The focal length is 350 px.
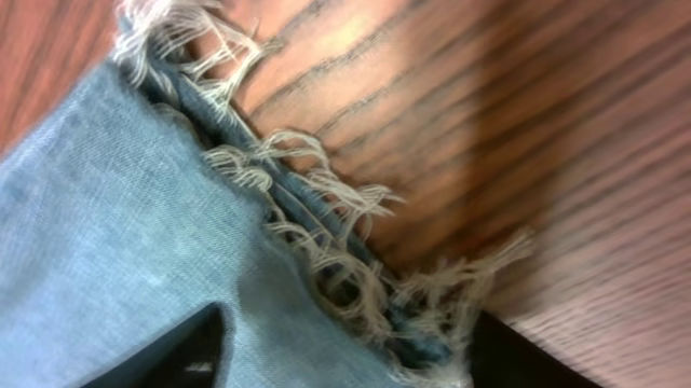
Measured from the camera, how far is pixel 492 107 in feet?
0.236

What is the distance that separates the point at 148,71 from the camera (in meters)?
0.087

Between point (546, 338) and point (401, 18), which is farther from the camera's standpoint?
point (546, 338)

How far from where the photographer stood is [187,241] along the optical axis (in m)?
0.103

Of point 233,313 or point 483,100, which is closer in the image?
point 483,100

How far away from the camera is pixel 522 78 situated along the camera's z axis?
0.225 feet

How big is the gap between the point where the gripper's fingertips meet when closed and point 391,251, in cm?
2.4

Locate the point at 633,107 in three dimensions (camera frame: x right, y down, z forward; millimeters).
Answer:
(56, -16, 66)

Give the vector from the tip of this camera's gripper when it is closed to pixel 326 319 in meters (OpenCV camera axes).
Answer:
(-0.004, 0.002, 0.007)

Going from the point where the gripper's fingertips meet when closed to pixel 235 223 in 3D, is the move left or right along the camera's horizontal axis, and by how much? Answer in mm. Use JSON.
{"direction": "left", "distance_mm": 29}

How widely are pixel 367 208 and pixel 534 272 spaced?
1.70 inches

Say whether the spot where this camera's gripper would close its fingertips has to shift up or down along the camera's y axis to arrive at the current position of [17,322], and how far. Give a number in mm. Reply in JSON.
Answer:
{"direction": "down", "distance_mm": 20}

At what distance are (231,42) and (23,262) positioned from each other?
0.122 metres

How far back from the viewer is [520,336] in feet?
0.232

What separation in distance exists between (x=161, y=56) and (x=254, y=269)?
61 mm

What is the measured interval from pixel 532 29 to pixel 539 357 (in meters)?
0.060

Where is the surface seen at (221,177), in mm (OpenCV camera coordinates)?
(-32, -4, 92)

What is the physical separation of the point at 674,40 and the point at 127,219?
0.444 feet

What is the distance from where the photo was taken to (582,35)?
2.50 inches

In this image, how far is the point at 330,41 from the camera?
74 millimetres

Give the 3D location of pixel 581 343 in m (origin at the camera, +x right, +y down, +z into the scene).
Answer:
(0.061, 0.039, 0.089)

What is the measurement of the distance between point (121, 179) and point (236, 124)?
0.136 ft

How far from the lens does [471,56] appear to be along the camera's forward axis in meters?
0.069

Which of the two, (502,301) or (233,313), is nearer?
(502,301)

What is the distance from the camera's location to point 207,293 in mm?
110
